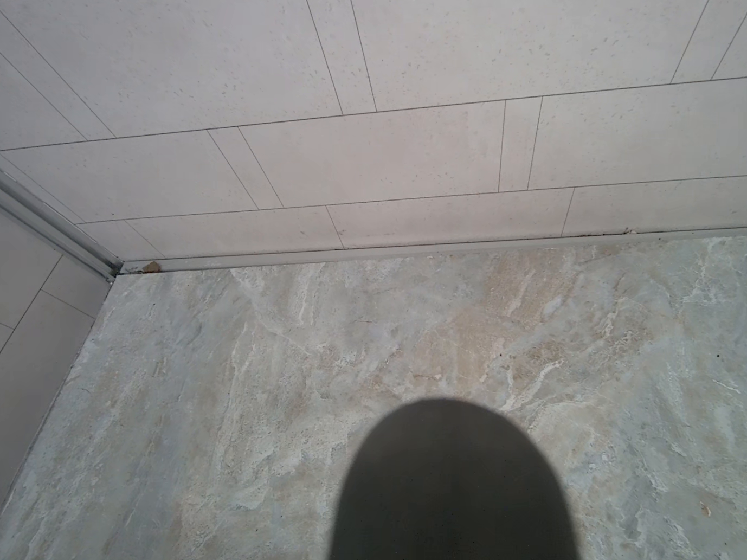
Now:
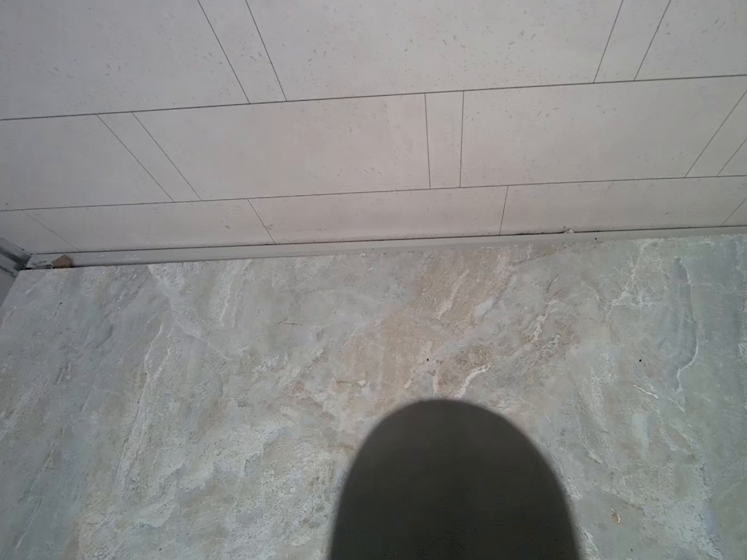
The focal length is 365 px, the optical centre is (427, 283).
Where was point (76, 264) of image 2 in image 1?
[164, 269]
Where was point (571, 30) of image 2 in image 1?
[653, 34]
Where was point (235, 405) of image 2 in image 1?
[318, 397]
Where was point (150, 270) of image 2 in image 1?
[233, 274]
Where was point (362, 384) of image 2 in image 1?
[438, 378]
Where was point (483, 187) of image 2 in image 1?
[550, 189]
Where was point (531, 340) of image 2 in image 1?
[603, 336]
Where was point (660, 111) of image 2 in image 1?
[734, 109]
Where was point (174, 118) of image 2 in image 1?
[274, 131]
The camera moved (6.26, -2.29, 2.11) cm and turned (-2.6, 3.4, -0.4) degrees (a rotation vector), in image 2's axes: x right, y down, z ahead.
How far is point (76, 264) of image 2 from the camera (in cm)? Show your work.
Same point in image 1: (164, 269)
Lens distortion: small
With the camera's turn undone = (164, 269) rotated by (2.6, -3.4, 0.4) degrees = (129, 249)
Disparity in x = 129 - 76 = 53 px
Pixels from centre = 129 - 427 = -298 px
Depth = (focal length × move right - pixels from centre × move ahead) / disparity = (365 × 6.26 - (-298) × 2.11) / 53 = (2284.9 - (-628.78)) / 53 = 2913.68 / 53 = 55.0 cm
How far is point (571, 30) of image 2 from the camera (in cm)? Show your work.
Same point in image 1: (653, 34)
Lens distortion: small, but non-square pixels can throw off triangulation
Depth by eye ≈ 30.5 cm
